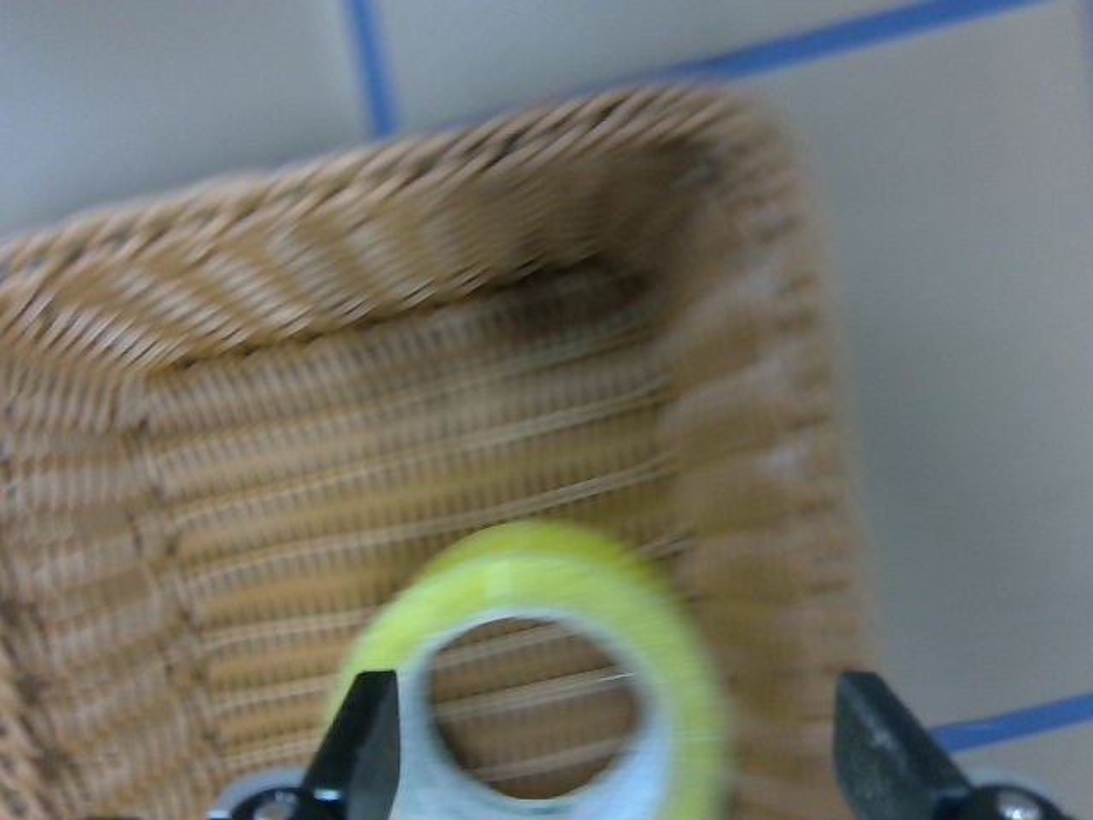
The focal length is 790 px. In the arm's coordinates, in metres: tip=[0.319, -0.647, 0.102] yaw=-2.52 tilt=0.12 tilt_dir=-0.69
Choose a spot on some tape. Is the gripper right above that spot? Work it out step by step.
Tape: pixel (564, 573)
Where the gripper would land: (605, 627)
Gap right in the picture ≈ -0.010 m
Gap up in the picture ≈ 0.015 m
Picture right, in the arm's axes = (cos(yaw), sin(yaw)) = (cos(-2.52), sin(-2.52)) = (-0.813, -0.582)
Picture up, in the arm's axes = (-sin(yaw), cos(yaw)) = (0.582, -0.813)
Move = gap right × picture right + gap up × picture up = -0.010 × (-0.813, -0.582) + 0.015 × (0.582, -0.813) = (0.017, -0.006) m
Goal = tip + move = (0.319, -0.647) + (0.017, -0.006) = (0.336, -0.653) m
Distance to move = √(0.017² + (-0.006)²) = 0.018 m
Lined up (within 0.02 m)? 0.018 < 0.02, so yes
